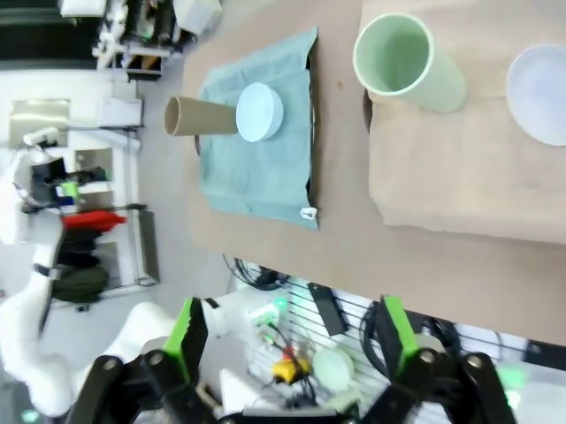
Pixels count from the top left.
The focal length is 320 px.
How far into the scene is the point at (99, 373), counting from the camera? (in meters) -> 0.085
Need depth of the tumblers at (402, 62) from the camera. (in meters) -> 0.335
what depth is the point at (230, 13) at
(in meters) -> 2.129
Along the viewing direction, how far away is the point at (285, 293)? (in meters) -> 0.888
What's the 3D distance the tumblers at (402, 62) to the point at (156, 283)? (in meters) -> 4.236
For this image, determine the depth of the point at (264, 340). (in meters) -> 0.892
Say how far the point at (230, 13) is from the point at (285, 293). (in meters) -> 2.240
